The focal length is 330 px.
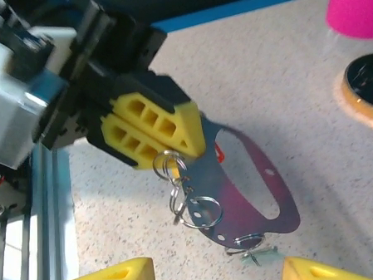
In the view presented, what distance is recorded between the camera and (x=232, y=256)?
0.355 m

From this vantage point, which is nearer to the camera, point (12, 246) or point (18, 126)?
point (18, 126)

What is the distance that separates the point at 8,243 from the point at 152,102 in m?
0.324

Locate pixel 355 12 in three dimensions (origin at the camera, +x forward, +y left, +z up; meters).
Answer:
(0.344, -0.184, 0.139)

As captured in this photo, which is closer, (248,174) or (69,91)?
(69,91)

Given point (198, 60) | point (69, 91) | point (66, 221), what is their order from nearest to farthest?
1. point (69, 91)
2. point (66, 221)
3. point (198, 60)

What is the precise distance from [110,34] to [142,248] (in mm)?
255

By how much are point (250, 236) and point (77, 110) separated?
13.3 cm

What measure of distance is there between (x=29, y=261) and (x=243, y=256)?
0.827 feet

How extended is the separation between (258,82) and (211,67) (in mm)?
97

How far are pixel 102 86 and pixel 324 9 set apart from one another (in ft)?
2.071

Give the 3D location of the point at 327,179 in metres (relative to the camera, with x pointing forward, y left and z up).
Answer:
(0.401, -0.181, -0.051)

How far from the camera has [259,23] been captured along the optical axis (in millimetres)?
671

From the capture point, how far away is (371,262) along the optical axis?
32.6 cm

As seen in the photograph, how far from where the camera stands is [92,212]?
42.3 cm

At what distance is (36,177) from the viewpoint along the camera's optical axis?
47.5 cm

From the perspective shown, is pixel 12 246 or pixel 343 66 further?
pixel 343 66

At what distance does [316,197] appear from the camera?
0.387m

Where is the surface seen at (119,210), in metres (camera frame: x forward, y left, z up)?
(0.418, 0.084, -0.090)

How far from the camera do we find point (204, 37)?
66.0 centimetres

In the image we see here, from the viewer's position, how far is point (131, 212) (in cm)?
41.3

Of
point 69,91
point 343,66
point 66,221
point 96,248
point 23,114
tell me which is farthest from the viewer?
point 343,66

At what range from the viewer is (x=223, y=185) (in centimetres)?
19.8
